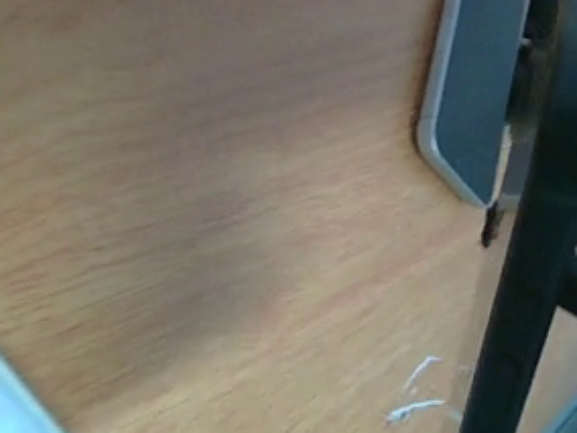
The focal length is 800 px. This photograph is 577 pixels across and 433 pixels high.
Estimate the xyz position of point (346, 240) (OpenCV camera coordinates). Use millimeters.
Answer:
(21, 9, 299)

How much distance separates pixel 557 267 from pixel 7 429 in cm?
13.4

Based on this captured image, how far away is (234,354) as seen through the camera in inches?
9.95

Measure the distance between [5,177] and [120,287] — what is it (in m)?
0.047

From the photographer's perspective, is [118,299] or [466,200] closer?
[118,299]

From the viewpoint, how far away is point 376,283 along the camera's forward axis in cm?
31.8

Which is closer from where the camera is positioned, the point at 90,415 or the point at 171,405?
the point at 90,415

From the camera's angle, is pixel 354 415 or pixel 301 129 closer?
pixel 301 129

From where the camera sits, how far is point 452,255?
14.55 inches

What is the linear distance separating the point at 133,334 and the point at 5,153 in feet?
0.207

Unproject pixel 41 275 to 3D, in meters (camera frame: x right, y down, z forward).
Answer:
(-0.060, 0.014, 0.194)

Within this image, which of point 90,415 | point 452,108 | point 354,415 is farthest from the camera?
point 452,108

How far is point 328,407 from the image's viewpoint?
29.5 centimetres

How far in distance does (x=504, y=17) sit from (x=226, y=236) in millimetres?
214

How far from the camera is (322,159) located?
284 mm

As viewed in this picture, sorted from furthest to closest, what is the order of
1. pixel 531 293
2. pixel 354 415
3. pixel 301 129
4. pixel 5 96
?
pixel 354 415 → pixel 301 129 → pixel 5 96 → pixel 531 293

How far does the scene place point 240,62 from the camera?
0.246 metres

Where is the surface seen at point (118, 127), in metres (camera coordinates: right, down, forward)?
(-0.045, -0.024, 0.209)

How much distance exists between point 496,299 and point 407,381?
9.33 inches

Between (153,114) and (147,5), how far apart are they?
0.030 meters

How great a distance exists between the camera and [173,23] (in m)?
0.222

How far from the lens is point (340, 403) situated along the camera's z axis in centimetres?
30.2

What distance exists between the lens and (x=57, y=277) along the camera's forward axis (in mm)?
197
